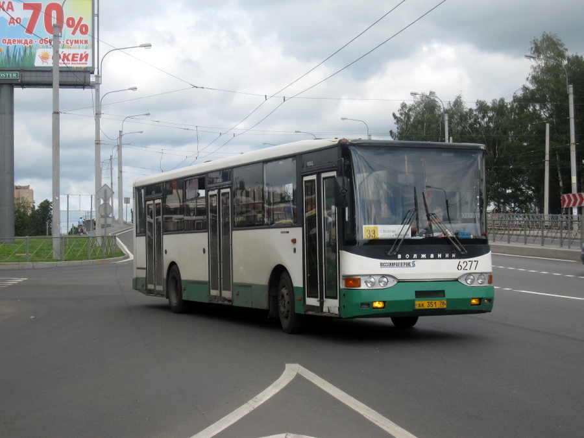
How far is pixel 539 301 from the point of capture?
16.0 meters

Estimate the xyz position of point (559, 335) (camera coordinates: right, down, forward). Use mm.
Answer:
(3735, 1630, 11031)

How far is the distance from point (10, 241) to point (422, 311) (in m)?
30.0

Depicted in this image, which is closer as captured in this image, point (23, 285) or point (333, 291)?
point (333, 291)

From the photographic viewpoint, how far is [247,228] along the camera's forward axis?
13.4 meters

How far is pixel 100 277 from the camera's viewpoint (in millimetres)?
28391

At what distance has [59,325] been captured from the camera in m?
14.4

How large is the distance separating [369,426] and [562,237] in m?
30.6

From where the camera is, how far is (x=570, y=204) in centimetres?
3247

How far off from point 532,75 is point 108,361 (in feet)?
244

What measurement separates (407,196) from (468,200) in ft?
3.18

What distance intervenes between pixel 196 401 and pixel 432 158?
528cm

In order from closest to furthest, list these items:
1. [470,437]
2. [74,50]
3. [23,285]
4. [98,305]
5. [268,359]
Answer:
[470,437] < [268,359] < [98,305] < [23,285] < [74,50]

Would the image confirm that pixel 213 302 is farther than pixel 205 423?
Yes

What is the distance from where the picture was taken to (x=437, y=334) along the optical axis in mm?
11648

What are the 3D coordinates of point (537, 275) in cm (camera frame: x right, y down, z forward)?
(729, 167, 2345)

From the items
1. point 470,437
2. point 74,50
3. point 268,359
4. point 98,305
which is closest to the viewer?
point 470,437

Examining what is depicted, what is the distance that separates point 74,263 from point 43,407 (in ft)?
101

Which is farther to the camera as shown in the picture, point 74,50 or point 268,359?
point 74,50

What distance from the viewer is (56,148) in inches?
1411

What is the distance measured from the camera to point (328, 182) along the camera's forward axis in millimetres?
11031

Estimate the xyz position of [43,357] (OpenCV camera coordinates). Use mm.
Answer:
(-3292, 1842, 10484)

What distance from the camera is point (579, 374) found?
8164 millimetres
